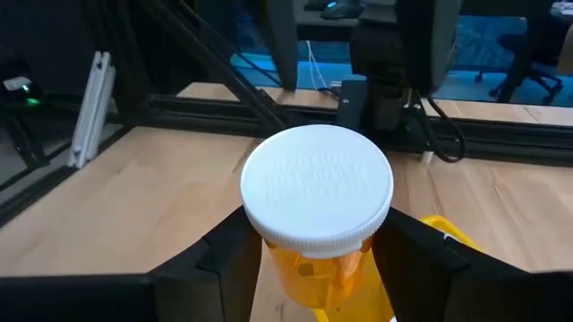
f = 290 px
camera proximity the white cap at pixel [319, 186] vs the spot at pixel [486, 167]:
The white cap at pixel [319, 186]
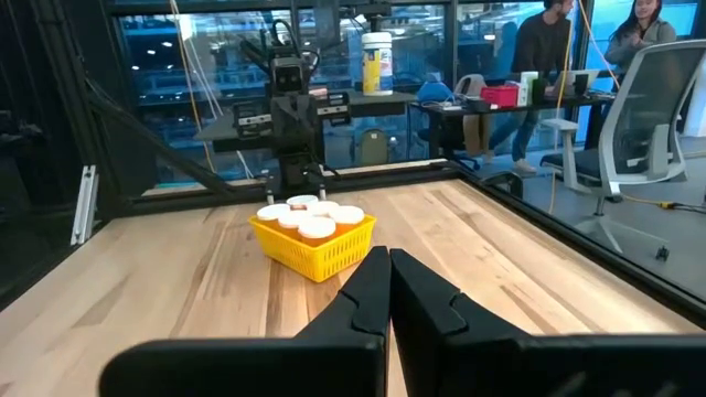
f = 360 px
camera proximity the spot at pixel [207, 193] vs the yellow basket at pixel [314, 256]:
The yellow basket at pixel [314, 256]
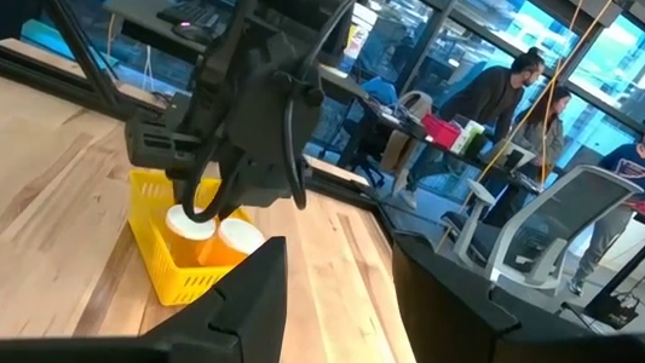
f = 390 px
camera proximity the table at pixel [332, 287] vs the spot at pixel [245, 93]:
The spot at pixel [245, 93]
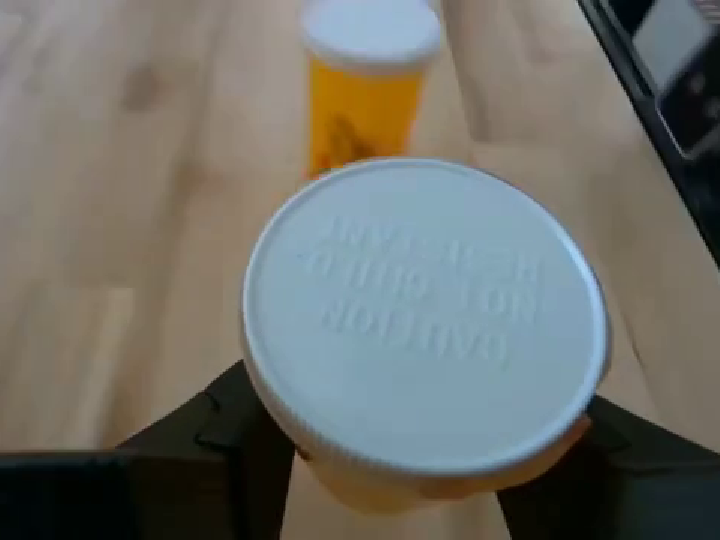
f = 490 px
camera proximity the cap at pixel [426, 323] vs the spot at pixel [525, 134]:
The cap at pixel [426, 323]
